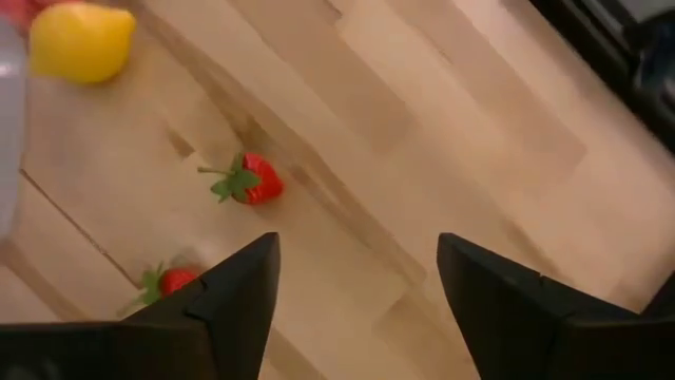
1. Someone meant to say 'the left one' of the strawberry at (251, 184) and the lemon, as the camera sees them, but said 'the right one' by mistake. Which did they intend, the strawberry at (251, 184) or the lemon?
The lemon.
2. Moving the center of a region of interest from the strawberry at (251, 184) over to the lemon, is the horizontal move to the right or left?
Left.
